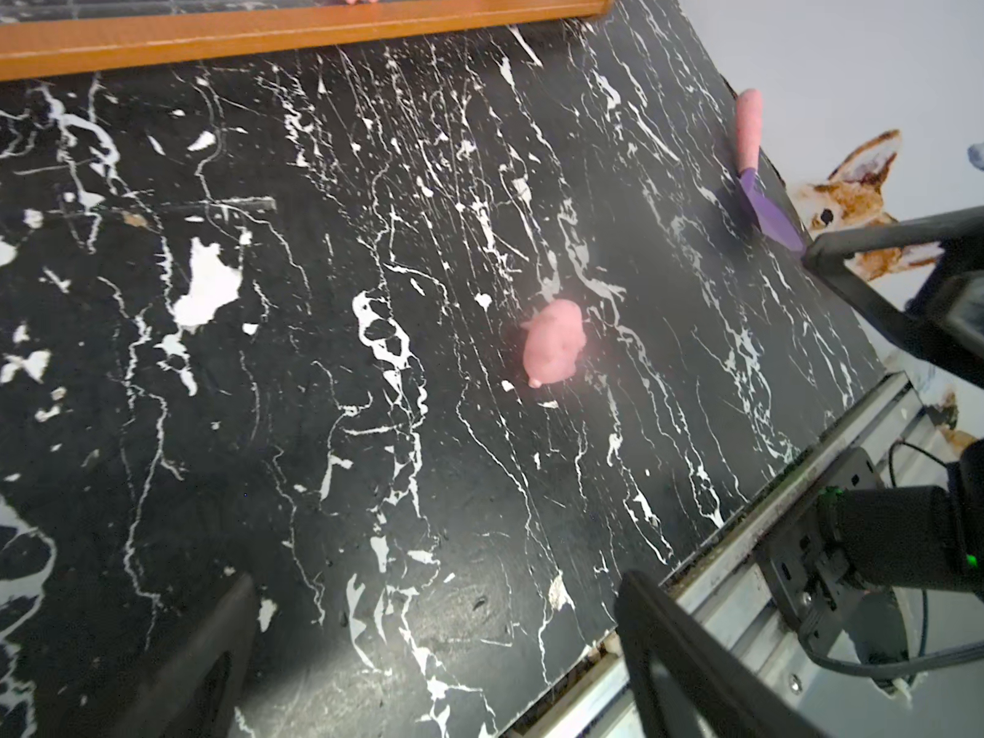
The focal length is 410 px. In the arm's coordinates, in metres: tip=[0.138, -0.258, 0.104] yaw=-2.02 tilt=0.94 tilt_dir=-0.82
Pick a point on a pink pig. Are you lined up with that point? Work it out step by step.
Pink pig: pixel (556, 339)
Going straight down, the gripper lands at: (339, 568)
Error right in the image ~ 0.105 m
Error up in the image ~ 0.107 m
Image right, in the arm's axes = (cos(yaw), sin(yaw)) = (cos(-2.02), sin(-2.02)) = (-0.434, -0.901)
Image up, in the arm's axes = (-sin(yaw), cos(yaw)) = (0.901, -0.434)
Move = error right * image right + error up * image up = 0.105 * (-0.434, -0.901) + 0.107 * (0.901, -0.434) = (0.051, -0.141) m
Goal = tip + move = (0.138, -0.258) + (0.051, -0.141) = (0.189, -0.399) m
Distance to move = sqrt(0.051**2 + (-0.141)**2) = 0.150 m
Lined up (within 0.02 m)? 0.150 >= 0.02, so no
